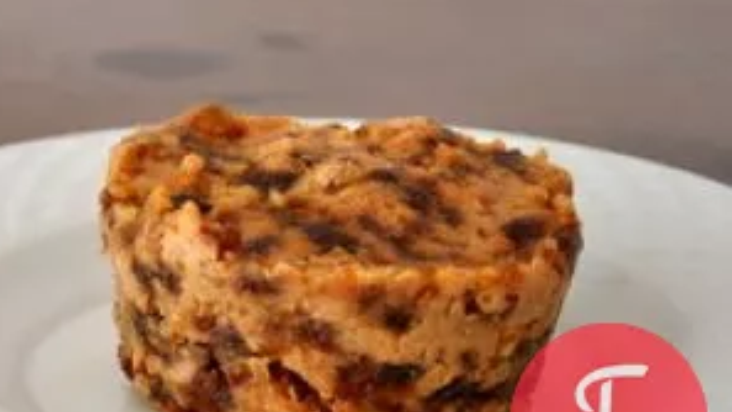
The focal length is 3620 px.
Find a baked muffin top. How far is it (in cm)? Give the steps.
Location: (346, 191)
Opposite edges: (114, 166), (573, 210)
Apparent size = √((573 - 114)² + (210 - 166)²) = 461 px
True size ≈ 7.3 cm
Distance = focal length · true size / apparent size = 3620 · 7.3 / 461 = 57.3 cm
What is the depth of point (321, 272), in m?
0.550
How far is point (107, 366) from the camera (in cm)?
59.6
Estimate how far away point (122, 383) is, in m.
0.589
